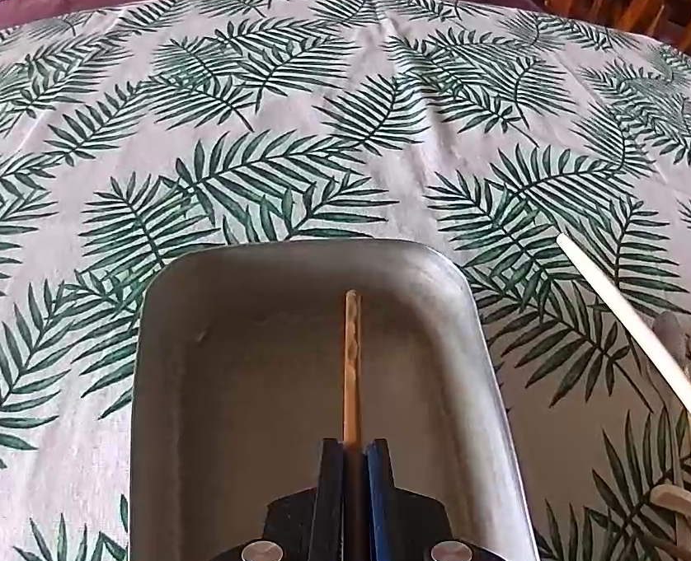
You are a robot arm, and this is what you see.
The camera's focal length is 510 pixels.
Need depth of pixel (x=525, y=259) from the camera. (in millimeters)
276 mm.
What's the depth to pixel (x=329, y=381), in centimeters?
21.6 cm.
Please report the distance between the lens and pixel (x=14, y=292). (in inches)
9.3 in.
